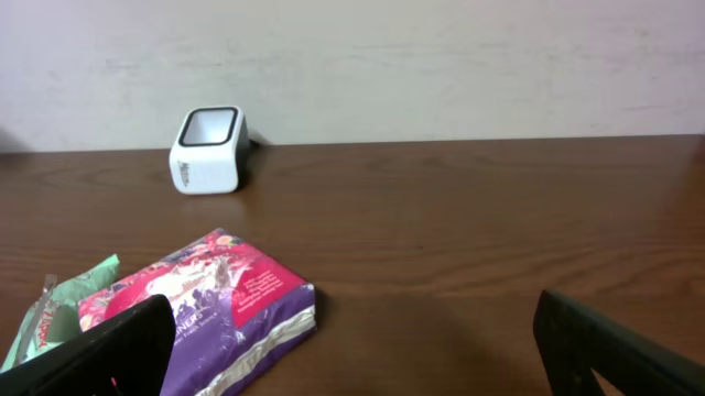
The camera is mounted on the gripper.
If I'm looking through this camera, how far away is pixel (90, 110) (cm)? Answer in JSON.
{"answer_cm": 60.0}
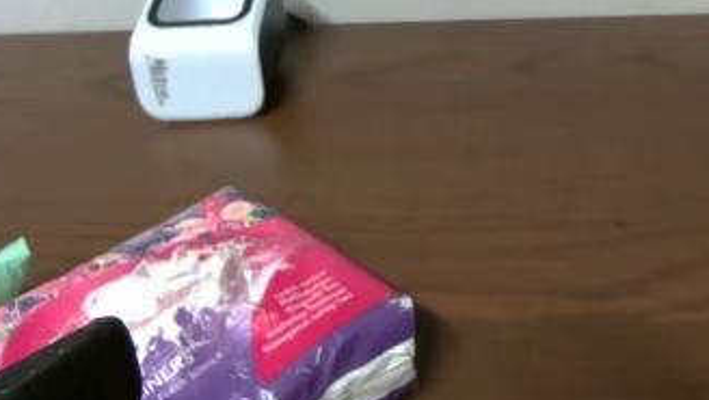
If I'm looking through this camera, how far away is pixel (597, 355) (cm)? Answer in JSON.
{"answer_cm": 29.4}
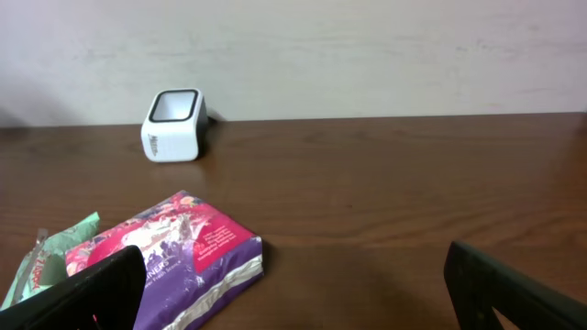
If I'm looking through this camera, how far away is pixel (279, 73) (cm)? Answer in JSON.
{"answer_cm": 56.4}
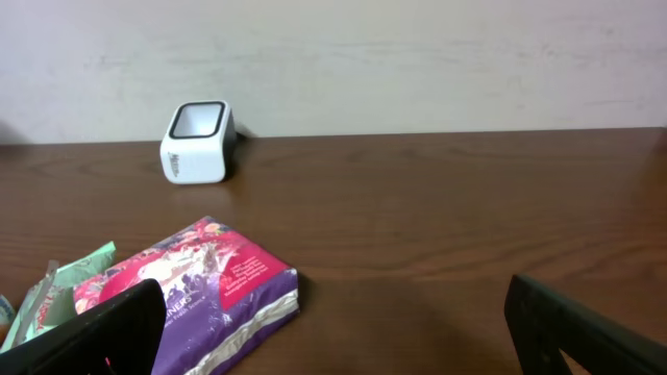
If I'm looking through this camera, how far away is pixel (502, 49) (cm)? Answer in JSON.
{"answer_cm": 52.5}
